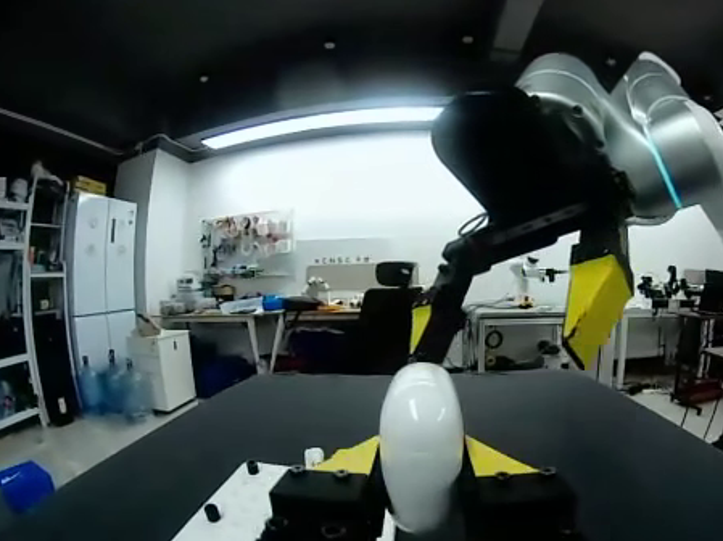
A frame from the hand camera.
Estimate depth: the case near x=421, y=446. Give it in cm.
9.4 cm, roughly.
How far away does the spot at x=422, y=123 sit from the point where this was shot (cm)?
Maybe 313.6 cm.
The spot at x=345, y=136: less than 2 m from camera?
No
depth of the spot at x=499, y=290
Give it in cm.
It's roughly 282.8 cm from the lens.
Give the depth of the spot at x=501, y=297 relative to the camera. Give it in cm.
281.9 cm from the camera.
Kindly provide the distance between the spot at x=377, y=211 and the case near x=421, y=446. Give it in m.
approx 3.153 m
